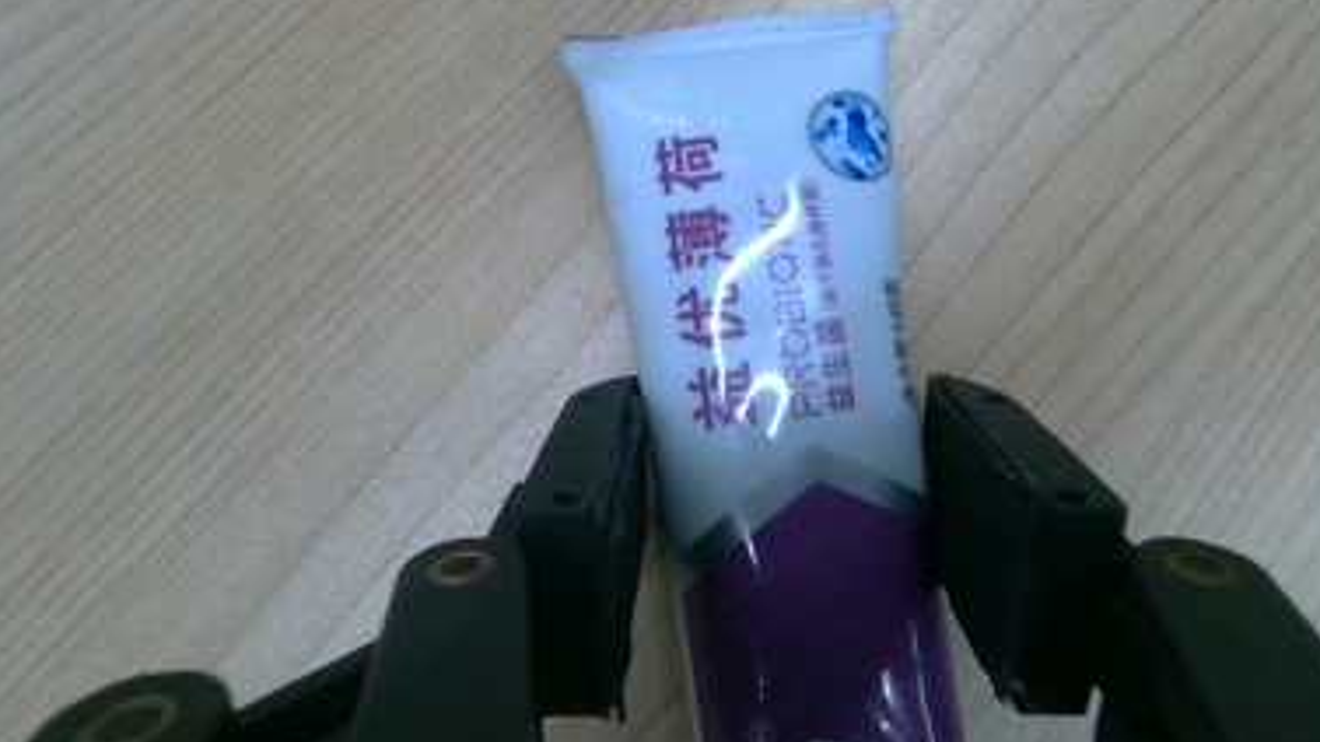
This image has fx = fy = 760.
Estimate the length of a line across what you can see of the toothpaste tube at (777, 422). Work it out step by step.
True size ≈ 2.8 cm
Edge pixels: (657, 435), (914, 409)
Size in pixels = √((914 − 657)² + (435 − 409)²) = 258 px
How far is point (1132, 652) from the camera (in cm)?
6.4
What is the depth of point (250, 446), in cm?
11.2
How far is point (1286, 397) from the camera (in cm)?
10.9
